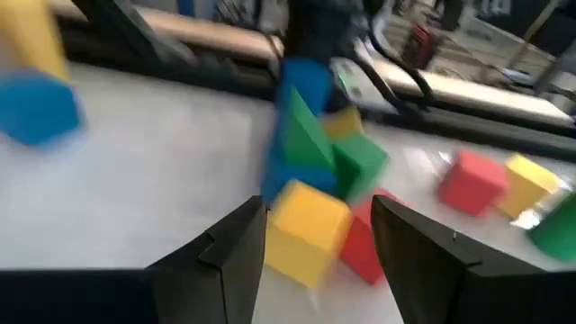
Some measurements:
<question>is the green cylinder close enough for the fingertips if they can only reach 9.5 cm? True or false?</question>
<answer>False</answer>
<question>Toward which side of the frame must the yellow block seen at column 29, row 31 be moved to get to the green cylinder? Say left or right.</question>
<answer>Right</answer>
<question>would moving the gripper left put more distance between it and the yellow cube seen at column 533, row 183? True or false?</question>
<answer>True</answer>
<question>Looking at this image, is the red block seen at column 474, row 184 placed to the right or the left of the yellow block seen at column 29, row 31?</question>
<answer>Right</answer>
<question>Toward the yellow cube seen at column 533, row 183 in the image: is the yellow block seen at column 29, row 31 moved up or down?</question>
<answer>Down</answer>
